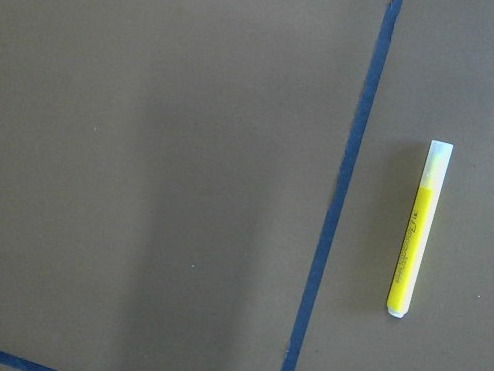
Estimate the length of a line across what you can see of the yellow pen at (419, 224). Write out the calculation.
Real span: about 13.1 cm
Opposite edges: (394, 315), (442, 142)
Apparent span = sqrt((442 - 394)^2 + (315 - 142)^2) = 180 px
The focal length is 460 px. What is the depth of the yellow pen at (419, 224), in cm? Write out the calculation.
Depth = focal length * real span / apparent span = 460 * 13.1 / 180 = 33.5 cm
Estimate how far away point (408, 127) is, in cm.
34.5
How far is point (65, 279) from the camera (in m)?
0.366
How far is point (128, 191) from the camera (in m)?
0.361
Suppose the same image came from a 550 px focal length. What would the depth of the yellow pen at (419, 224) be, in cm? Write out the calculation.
Depth = focal length * real span / apparent span = 550 * 13.1 / 180 = 40.0 cm
